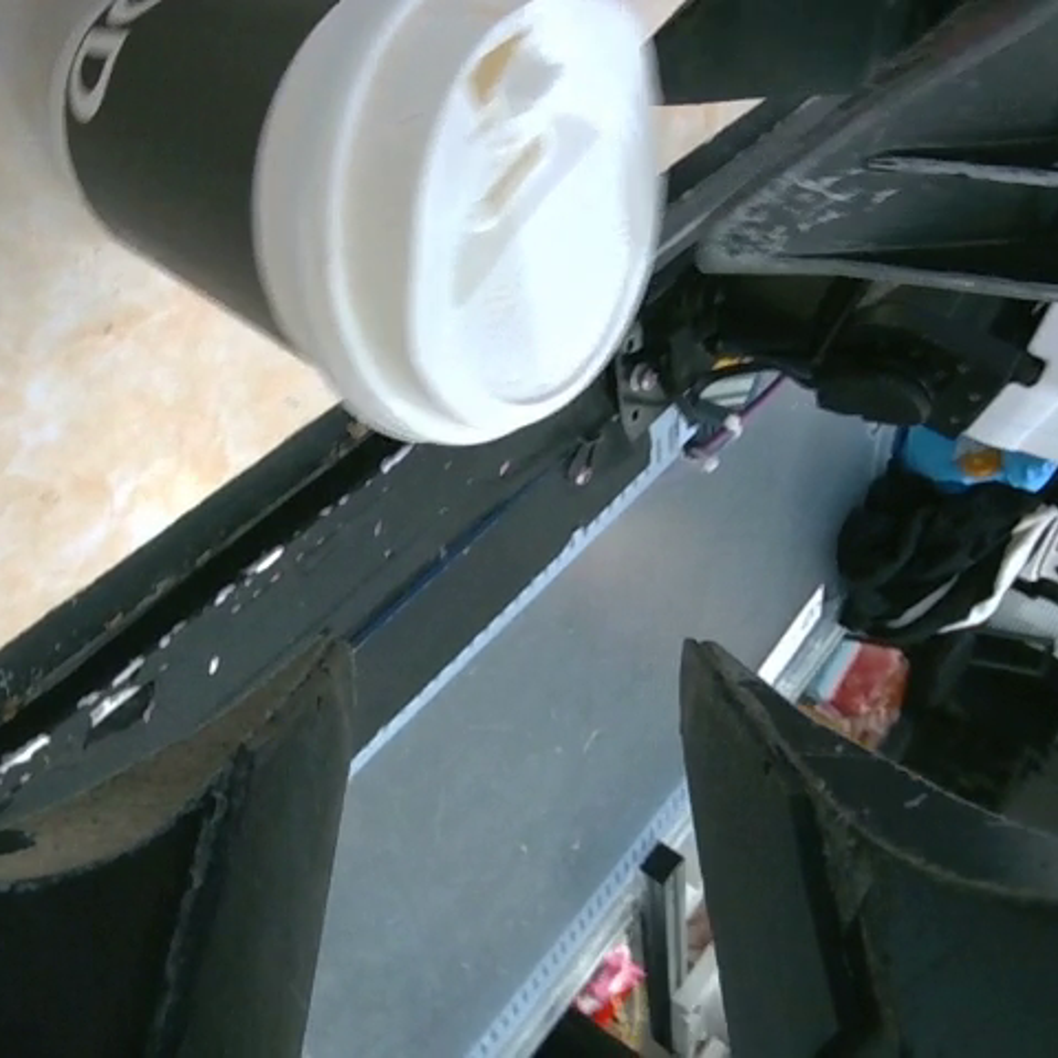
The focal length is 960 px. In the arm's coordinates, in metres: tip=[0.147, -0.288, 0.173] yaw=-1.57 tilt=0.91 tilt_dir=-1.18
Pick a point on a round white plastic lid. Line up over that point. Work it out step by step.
Round white plastic lid: pixel (455, 192)
Going straight down, the gripper lands at: (21, 387)
Offset right in the image ≈ 0.025 m
Offset up in the image ≈ 0.061 m
Image right, in the arm's axes = (cos(yaw), sin(yaw)) = (cos(-1.57), sin(-1.57)) = (0.001, -1.000)
Image up, in the arm's axes = (-sin(yaw), cos(yaw)) = (1.000, 0.001)
Move = offset right * image right + offset up * image up = 0.025 * (0.001, -1.000) + 0.061 * (1.000, 0.001) = (0.061, -0.025) m
Goal = tip + move = (0.147, -0.288) + (0.061, -0.025) = (0.208, -0.313) m
Length of the move = sqrt(0.061^2 + (-0.025)^2) = 0.066 m
Lined up before moving (within 0.02 m)? 0.066 >= 0.02, so no
